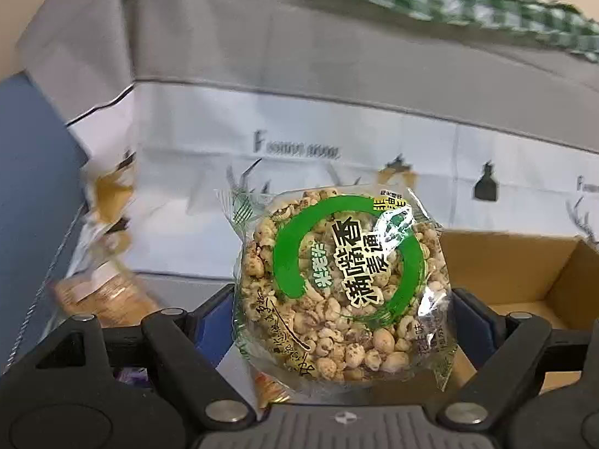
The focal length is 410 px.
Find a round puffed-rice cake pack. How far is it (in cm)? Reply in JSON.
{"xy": [343, 284], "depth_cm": 12.9}
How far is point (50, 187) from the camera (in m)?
0.314
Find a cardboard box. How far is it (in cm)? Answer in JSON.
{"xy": [559, 279], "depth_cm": 47.8}
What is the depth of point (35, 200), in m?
0.284
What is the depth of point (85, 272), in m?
0.297
